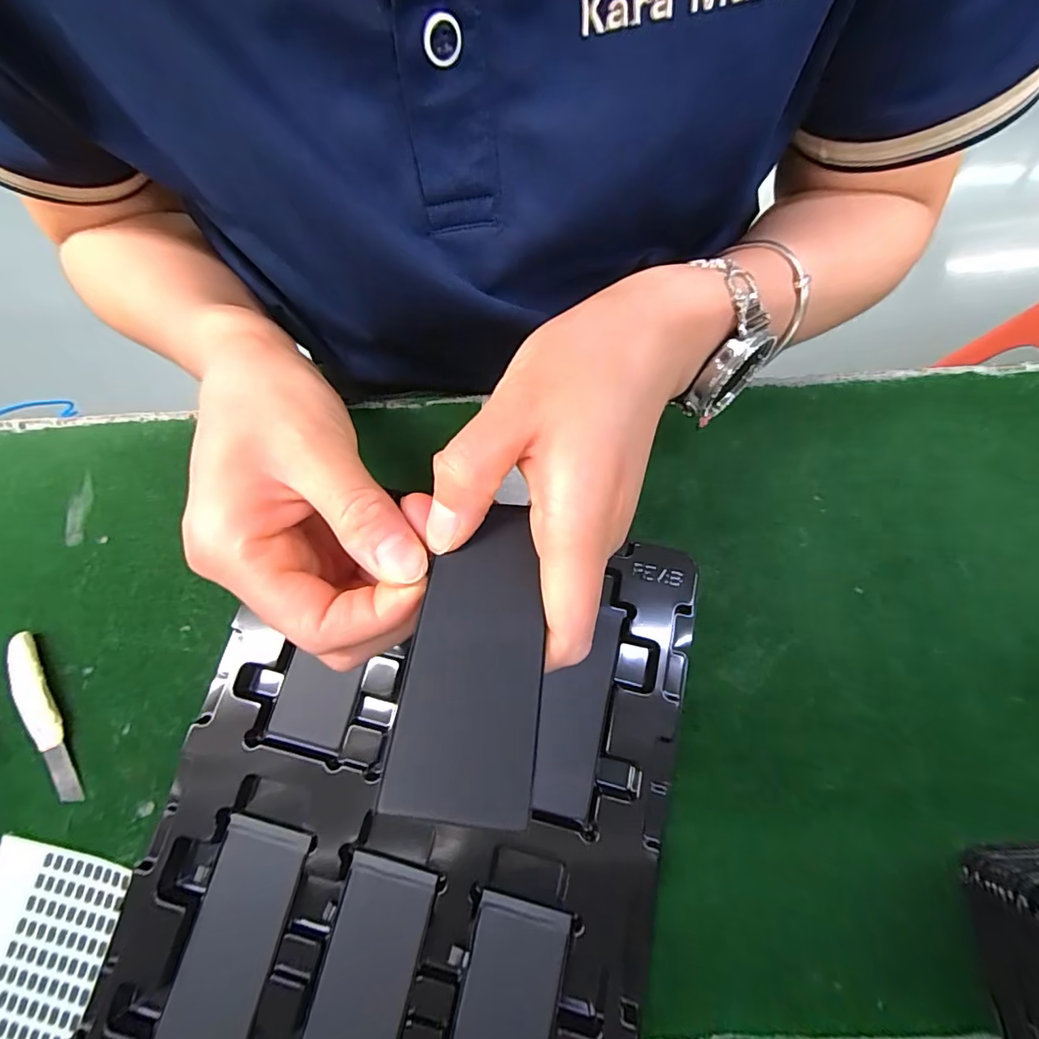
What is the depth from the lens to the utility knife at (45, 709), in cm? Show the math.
Edges: (12, 637), (70, 803)
Physical span across the view ≈ 8.5 cm
Span in pixels = sqrt((70 - 12)^2 + (803 - 637)^2) = 176 px
Focal length ≈ 500 px
Distance from the camera = focal length * physical span / span in pixels = 500 * 8.5 / 176 = 24.1 cm
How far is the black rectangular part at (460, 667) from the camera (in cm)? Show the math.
Edges: (501, 506), (450, 824)
Physical span across the view ≈ 9.2 cm
Span in pixels = sqrt((501 - 450)^2 + (824 - 506)^2) = 322 px
Distance from the camera = focal length * physical span / span in pixels = 500 * 9.2 / 322 = 14.3 cm
